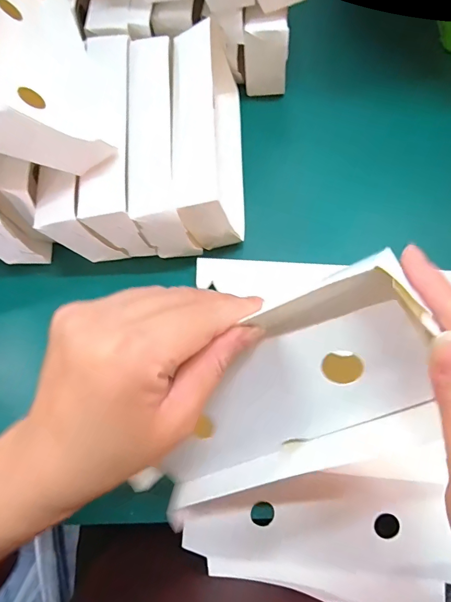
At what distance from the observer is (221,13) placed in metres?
0.367

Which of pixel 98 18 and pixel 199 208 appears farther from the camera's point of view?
pixel 98 18

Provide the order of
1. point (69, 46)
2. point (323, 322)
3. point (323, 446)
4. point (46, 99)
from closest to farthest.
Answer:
1. point (323, 322)
2. point (323, 446)
3. point (46, 99)
4. point (69, 46)

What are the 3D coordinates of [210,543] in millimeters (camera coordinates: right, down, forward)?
(-11, 185, 305)

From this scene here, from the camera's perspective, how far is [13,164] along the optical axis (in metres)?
0.328

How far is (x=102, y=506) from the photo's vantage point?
0.313 metres

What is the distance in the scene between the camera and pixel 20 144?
275 millimetres

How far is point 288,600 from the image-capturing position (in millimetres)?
248

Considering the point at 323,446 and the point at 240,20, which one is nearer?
the point at 323,446

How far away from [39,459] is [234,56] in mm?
401

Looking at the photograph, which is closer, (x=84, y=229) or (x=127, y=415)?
(x=127, y=415)

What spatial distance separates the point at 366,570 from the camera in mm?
293

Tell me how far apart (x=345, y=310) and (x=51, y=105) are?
0.267m

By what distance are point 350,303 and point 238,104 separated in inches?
13.05

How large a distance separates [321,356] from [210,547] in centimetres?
20.3

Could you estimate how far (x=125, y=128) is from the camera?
1.076 feet

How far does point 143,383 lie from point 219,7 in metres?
0.366

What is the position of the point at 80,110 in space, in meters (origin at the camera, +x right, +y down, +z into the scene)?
(-0.114, -0.150, 0.314)

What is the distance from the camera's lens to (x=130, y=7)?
368 mm

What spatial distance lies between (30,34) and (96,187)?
13.7 centimetres

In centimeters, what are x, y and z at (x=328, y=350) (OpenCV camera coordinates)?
(5.0, 2.4, 19.4)

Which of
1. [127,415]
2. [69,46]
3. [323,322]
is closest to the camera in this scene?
[127,415]

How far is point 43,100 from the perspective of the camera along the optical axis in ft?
0.973
